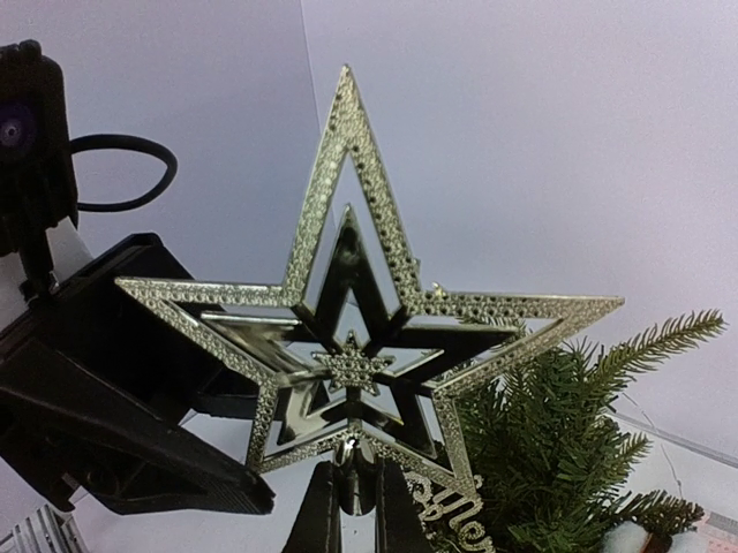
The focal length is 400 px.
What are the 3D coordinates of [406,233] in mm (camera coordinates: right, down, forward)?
(78, -75, 676)

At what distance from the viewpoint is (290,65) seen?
0.58 metres

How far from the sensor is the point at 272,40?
0.54 meters

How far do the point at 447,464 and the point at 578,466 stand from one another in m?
0.07

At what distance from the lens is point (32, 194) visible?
0.274ft

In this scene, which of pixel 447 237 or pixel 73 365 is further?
pixel 447 237

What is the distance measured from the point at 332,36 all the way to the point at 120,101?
343 millimetres

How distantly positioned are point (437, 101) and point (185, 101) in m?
0.35

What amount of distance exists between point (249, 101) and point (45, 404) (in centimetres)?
57.5

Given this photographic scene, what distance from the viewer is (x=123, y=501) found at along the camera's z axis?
96mm

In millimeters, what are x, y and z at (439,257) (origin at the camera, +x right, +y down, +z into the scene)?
(132, -33, 656)

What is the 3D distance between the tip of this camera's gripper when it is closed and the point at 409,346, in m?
0.04

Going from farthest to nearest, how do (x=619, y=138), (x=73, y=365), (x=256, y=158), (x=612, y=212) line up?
(x=256, y=158)
(x=612, y=212)
(x=619, y=138)
(x=73, y=365)

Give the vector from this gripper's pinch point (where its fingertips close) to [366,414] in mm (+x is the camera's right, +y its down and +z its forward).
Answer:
(2, -15, 11)

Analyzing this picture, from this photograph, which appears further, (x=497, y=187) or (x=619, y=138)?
(x=497, y=187)

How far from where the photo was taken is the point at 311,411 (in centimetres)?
10.3

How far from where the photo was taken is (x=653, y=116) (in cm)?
33.2

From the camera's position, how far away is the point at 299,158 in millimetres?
662

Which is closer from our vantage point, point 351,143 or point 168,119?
point 351,143

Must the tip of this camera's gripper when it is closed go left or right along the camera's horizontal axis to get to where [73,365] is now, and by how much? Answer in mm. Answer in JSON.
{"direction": "left", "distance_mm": 74}

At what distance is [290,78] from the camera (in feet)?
1.95

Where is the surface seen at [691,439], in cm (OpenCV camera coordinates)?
(53.9, 26.5, 45.3)

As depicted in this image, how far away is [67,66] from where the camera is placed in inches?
13.27

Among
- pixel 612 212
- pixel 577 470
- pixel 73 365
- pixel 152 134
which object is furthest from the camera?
pixel 152 134

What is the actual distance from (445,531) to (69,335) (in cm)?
18.1

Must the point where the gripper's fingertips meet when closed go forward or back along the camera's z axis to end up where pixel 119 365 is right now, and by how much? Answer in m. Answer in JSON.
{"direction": "forward", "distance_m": 0.026}
